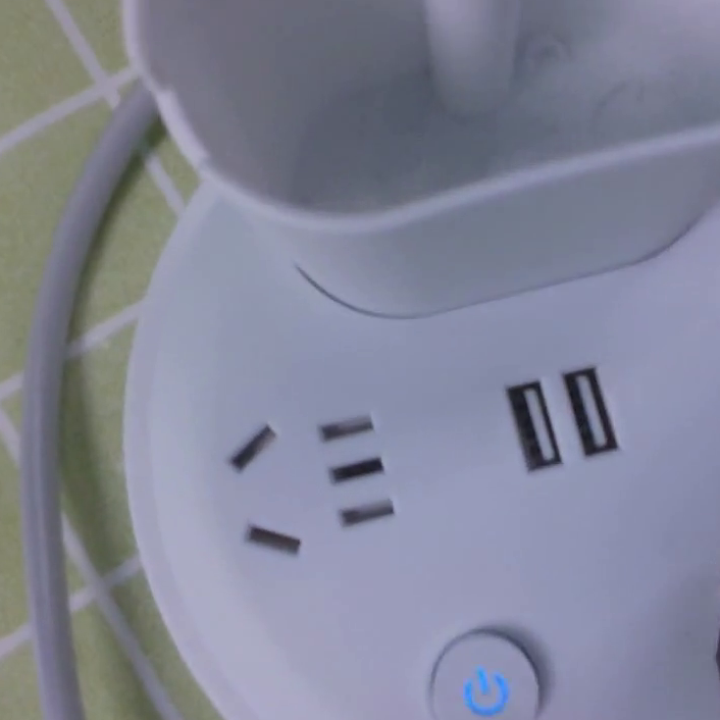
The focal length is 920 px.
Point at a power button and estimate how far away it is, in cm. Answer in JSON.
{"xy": [483, 695], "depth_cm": 12.8}
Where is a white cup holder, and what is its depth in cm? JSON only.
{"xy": [434, 210], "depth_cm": 8.1}
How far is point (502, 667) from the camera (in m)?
0.129
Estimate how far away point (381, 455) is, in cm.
13.4
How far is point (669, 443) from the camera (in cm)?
13.3
